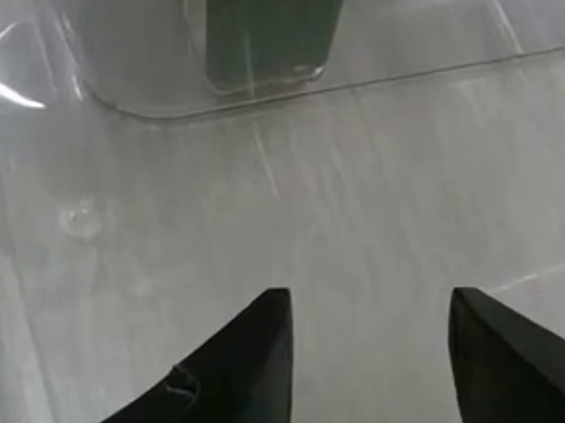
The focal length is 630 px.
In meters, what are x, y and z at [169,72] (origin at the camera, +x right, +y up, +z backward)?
(-0.039, 0.049, -0.227)

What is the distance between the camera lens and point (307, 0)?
0.569 feet

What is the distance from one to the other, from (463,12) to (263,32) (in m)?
0.11

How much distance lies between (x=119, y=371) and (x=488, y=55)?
179mm

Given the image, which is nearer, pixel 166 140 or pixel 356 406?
pixel 356 406

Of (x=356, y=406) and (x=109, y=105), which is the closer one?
(x=356, y=406)

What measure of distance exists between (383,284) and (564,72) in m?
0.12

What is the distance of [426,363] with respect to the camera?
19.6 cm

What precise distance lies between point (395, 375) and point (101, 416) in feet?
0.28

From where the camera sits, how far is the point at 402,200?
217mm

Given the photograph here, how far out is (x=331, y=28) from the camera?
19.2 centimetres

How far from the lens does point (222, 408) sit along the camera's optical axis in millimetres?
66

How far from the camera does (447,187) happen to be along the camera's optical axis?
0.22 meters

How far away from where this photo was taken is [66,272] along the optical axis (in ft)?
0.64

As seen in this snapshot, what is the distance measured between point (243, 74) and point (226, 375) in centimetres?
15.1

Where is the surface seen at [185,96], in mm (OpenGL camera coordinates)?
(-33, 40, -224)

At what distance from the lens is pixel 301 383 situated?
189 millimetres

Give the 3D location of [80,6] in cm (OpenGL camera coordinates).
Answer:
(-7.2, 7.4, -23.4)

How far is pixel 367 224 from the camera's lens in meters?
0.21

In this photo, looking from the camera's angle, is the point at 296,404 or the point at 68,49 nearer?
the point at 296,404
